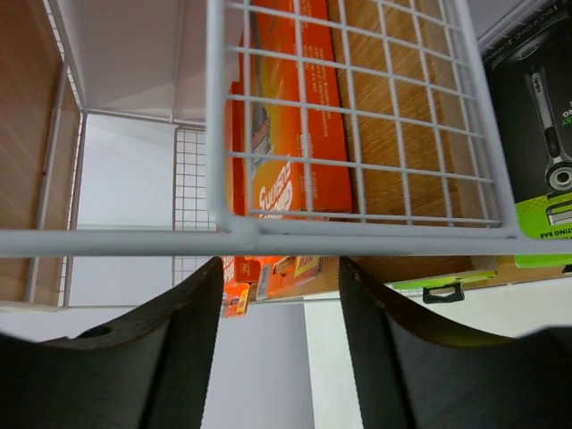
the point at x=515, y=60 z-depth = 28 centimeters
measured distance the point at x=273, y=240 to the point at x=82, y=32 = 28 centimeters
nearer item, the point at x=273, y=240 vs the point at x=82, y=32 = the point at x=273, y=240
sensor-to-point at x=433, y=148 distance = 10 centimeters
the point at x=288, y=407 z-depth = 79 centimeters
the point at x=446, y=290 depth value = 37 centimeters
